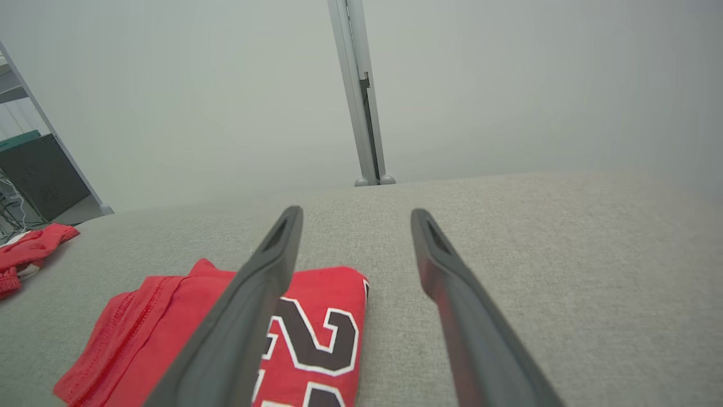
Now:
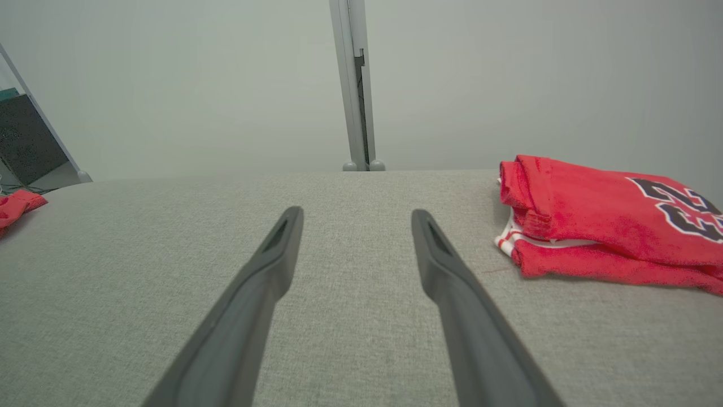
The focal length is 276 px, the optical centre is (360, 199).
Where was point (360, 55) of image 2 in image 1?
[365, 78]
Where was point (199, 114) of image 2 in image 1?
[215, 142]
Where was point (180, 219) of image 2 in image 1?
[210, 240]
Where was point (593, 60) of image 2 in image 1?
[588, 64]
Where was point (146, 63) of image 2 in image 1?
[164, 99]
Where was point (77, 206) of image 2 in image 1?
[109, 234]
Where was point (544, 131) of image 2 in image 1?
[548, 135]
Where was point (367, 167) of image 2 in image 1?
[378, 182]
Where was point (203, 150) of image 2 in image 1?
[220, 176]
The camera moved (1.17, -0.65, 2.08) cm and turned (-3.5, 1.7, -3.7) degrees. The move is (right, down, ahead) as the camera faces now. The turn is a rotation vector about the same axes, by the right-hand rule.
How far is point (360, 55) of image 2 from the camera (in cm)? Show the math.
Match in image 1: (365, 78)
Lens distortion: small
With the camera's turn undone = (365, 78) rotated by (3.5, -1.7, 3.7) degrees = (365, 58)
Parallax in x = 365 - 360 = 5 px, too small to triangulate
Depth ~ 58.3 cm
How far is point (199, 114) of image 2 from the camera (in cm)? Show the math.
Match in image 1: (215, 142)
Lens distortion: small
With the camera's turn undone = (215, 142) rotated by (3.5, -1.7, 3.7) degrees = (207, 113)
Parallax in x = 207 - 199 = 8 px, too small to triangulate
Depth ~ 71.5 cm
